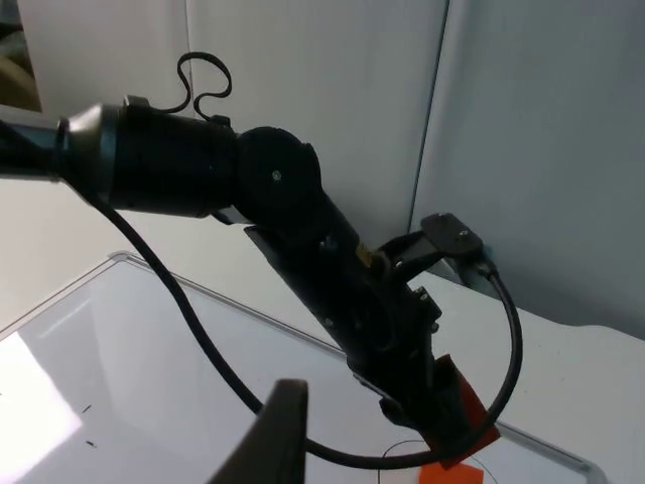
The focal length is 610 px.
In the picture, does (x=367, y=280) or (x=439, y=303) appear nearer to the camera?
(x=367, y=280)

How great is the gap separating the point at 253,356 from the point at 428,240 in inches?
11.74

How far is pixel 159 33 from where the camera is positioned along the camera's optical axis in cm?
92.9

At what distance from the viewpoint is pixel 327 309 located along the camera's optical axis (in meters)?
0.38

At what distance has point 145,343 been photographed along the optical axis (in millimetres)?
651

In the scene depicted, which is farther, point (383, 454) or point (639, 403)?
point (639, 403)

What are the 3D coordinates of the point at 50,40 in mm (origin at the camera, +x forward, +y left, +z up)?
(1070, 467, 379)

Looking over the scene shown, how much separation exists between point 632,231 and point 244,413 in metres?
0.47

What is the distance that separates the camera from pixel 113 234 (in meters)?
0.82

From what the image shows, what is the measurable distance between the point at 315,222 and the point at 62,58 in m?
0.91

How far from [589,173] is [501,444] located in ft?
1.04

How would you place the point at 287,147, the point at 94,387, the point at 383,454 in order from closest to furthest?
the point at 287,147, the point at 383,454, the point at 94,387

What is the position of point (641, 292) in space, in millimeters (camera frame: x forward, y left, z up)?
(726, -374, -39)

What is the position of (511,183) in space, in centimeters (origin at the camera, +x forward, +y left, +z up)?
(74.0, -22.7, 9.2)

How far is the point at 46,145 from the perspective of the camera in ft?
1.00

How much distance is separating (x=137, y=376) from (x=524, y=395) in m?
0.39

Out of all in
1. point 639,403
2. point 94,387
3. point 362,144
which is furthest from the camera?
point 362,144

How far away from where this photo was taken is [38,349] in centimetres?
63.5

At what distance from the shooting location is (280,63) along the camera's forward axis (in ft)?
2.74

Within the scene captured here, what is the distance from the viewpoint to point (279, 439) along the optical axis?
8.8 centimetres

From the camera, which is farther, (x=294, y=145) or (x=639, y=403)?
(x=639, y=403)

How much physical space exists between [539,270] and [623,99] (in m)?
0.23

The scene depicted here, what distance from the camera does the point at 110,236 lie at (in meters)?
0.81
